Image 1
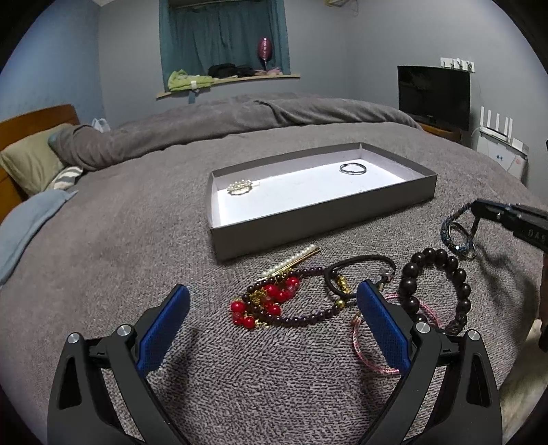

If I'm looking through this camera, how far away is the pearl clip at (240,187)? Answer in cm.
Around 33.0 cm.
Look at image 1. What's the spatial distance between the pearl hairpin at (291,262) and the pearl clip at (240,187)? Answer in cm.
They're about 19.2 cm apart.
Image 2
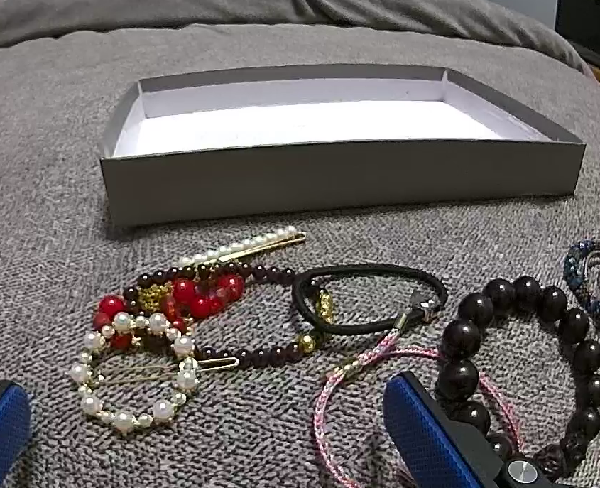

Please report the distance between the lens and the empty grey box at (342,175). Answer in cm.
Maybe 20.7 cm.
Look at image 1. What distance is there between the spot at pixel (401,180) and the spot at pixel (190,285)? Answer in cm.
Straight line: 32.7 cm.
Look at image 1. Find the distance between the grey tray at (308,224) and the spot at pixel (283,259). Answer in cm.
About 4.0 cm apart.
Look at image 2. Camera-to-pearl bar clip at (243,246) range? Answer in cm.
I'd say 18.7 cm.
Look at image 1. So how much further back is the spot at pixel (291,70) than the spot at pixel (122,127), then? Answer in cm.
102.9 cm, approximately.
